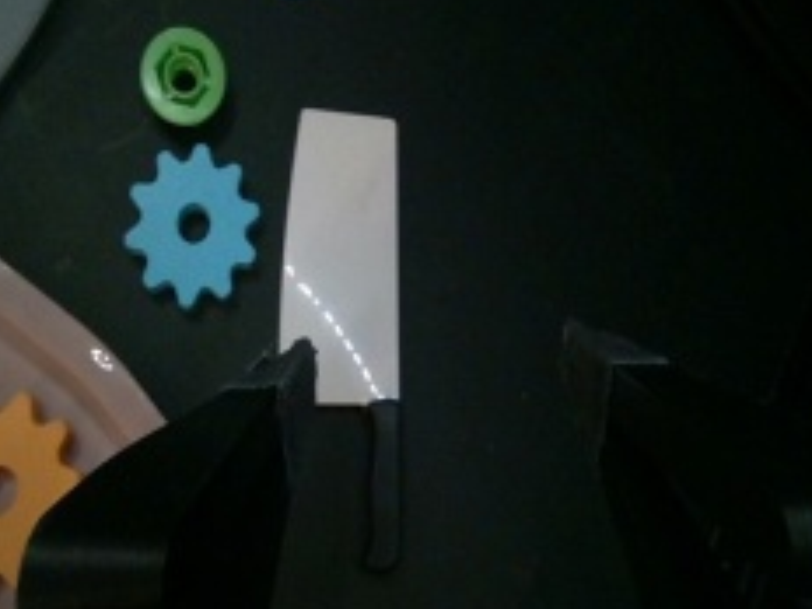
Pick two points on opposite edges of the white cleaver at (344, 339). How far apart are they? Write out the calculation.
True size ≈ 5.3 cm
Opposite edges: (281, 339), (397, 339)
Size in pixels = 397 - 281 = 116 px
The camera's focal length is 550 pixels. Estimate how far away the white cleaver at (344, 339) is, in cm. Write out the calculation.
Depth = focal length × true size / size in pixels = 550 × 5.3 / 116 = 25.1 cm
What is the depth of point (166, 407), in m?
0.23
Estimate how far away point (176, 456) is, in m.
0.09
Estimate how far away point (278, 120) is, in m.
0.27
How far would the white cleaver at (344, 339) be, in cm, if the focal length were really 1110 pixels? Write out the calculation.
Depth = focal length × true size / size in pixels = 1110 × 5.3 / 116 = 50.7 cm
